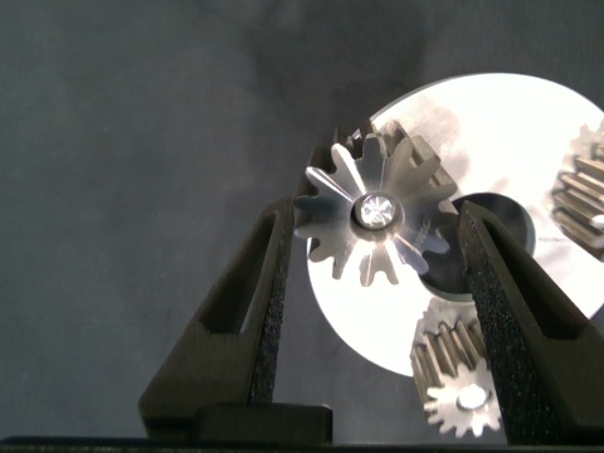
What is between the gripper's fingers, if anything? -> A shiny metal gear
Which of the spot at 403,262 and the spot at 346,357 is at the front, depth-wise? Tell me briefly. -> Should be the spot at 403,262.
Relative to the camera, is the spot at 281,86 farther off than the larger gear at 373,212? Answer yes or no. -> yes
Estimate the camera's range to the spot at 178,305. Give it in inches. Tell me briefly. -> Maybe 7.2 inches.
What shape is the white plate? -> Round, like a disc
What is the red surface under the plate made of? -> The surface is dark grey, not red
